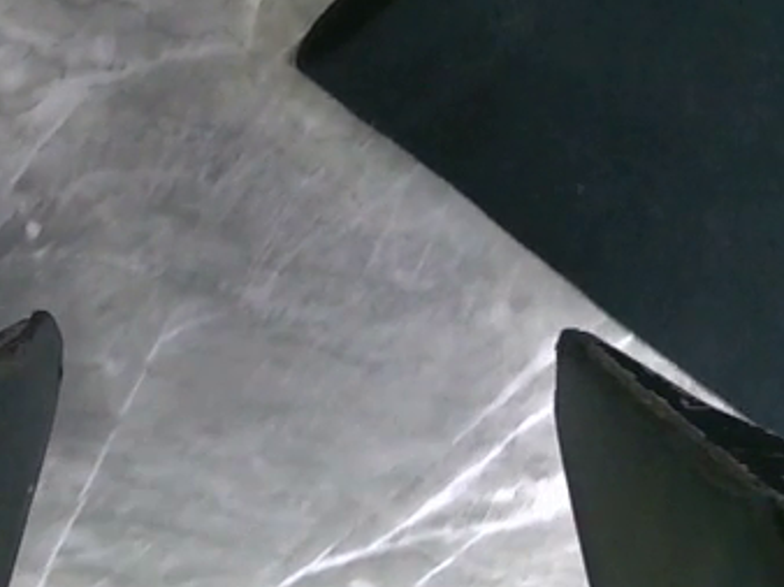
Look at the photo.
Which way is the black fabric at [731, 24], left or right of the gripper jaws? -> right
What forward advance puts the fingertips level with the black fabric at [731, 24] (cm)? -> 5.5
